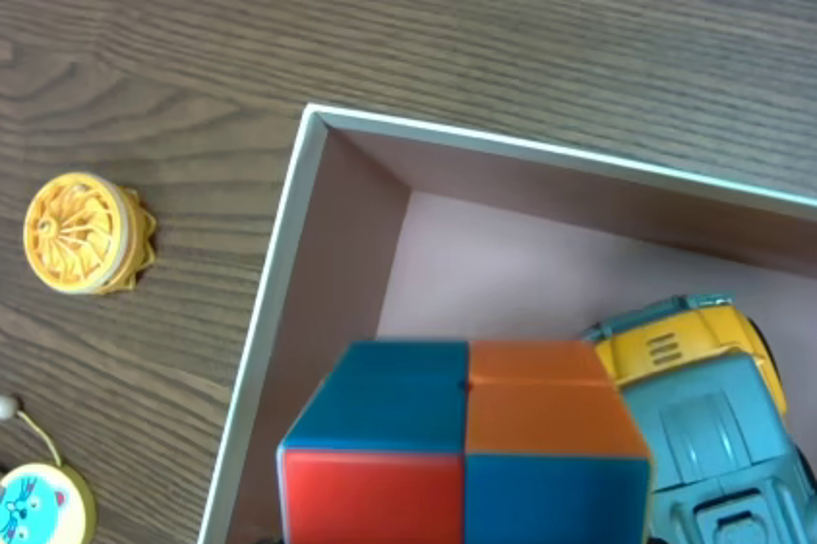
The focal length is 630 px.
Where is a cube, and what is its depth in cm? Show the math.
Position in the image: (372, 502)
Edges: (288, 527), (462, 530)
Span in the image = √((462 − 288)² + (530 − 527)²) = 174 px
Actual span ≈ 2.4 cm
Distance from the camera = focal length × actual span / span in the image = 630 × 2.4 / 174 = 8.7 cm
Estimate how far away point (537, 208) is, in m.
0.222
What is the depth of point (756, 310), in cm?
22.3
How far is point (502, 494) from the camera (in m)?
0.085
